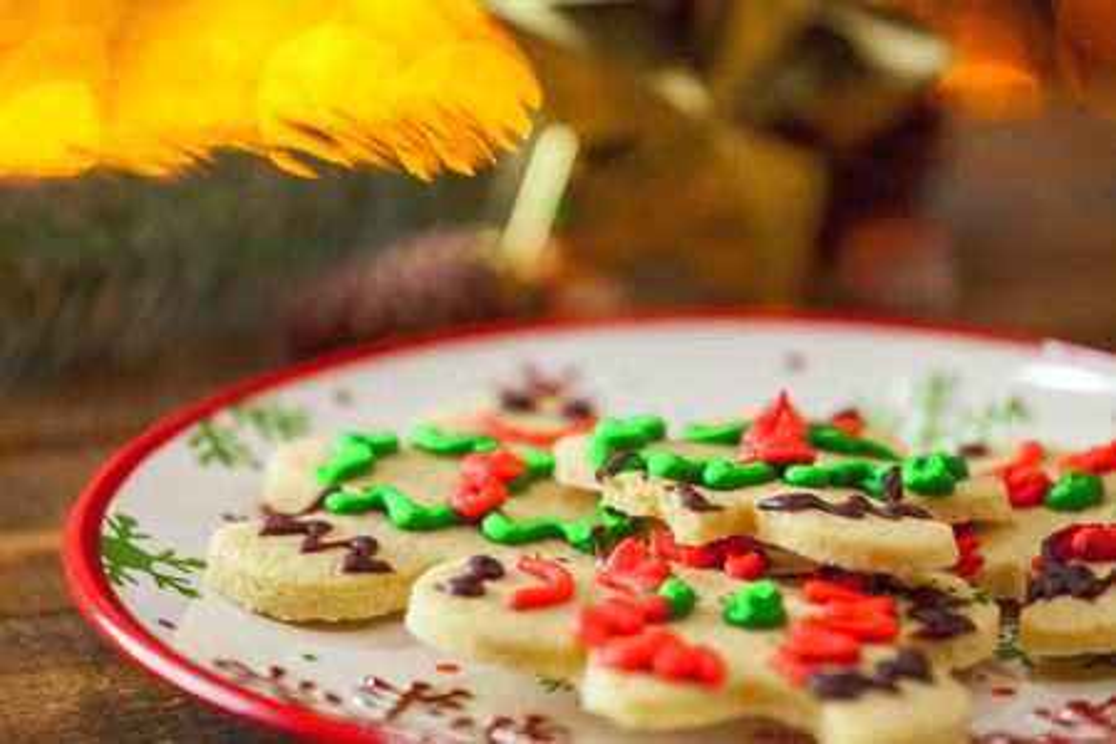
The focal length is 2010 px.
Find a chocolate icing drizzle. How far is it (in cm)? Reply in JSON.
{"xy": [839, 509], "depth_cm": 30.8}
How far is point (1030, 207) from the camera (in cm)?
63.6
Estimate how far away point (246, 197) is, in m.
0.506
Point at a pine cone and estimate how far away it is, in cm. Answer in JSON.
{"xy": [395, 293], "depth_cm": 50.3}
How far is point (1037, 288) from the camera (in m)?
0.557
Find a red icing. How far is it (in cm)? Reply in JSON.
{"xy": [527, 435], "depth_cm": 38.2}
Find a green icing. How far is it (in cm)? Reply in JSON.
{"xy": [487, 524], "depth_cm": 33.6}
